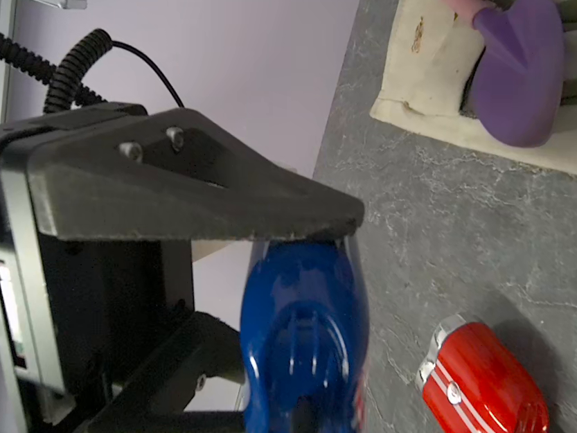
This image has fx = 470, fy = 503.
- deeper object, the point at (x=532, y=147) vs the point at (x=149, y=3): the point at (x=149, y=3)
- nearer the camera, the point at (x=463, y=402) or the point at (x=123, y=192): the point at (x=123, y=192)
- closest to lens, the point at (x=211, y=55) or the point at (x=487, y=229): the point at (x=487, y=229)
